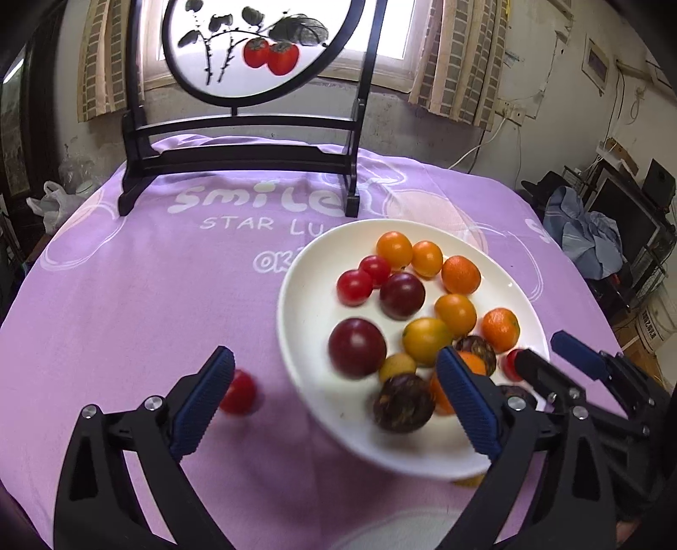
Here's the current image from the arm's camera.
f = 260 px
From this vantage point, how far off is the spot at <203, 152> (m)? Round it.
The spot at <203, 152> lies at roughly 0.32 m from the camera.
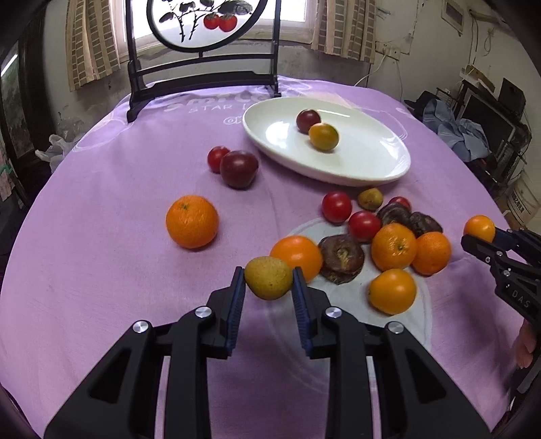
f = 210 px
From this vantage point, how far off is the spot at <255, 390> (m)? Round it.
The spot at <255, 390> lies at roughly 0.11 m from the camera.
